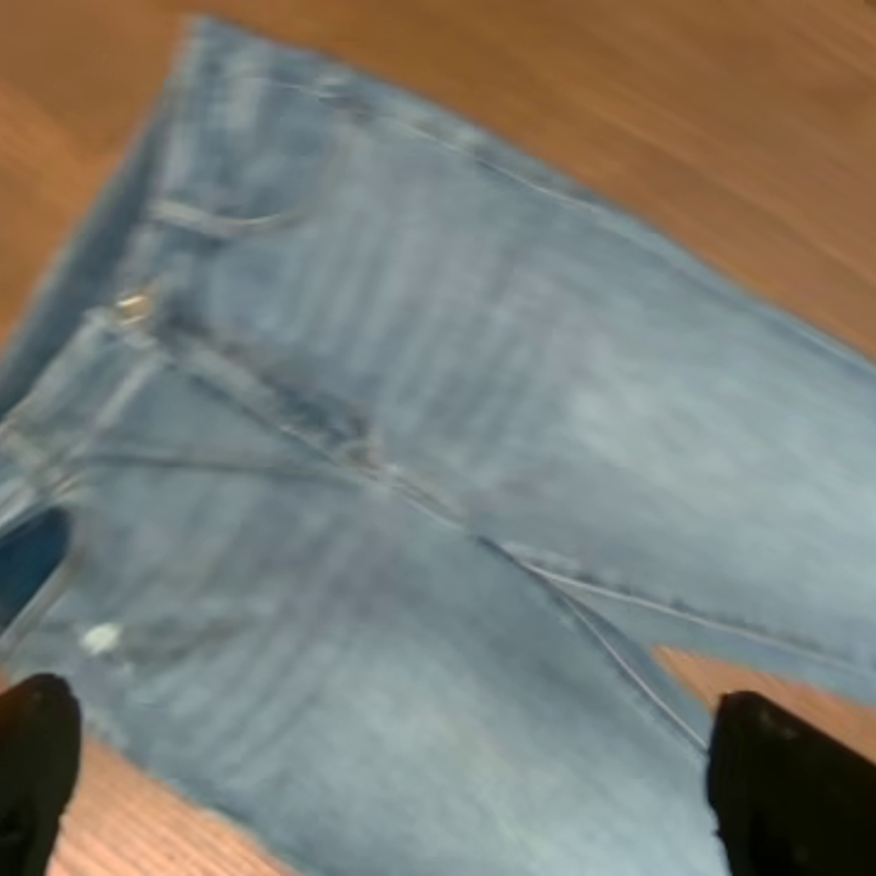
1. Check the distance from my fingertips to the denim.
0.377 m
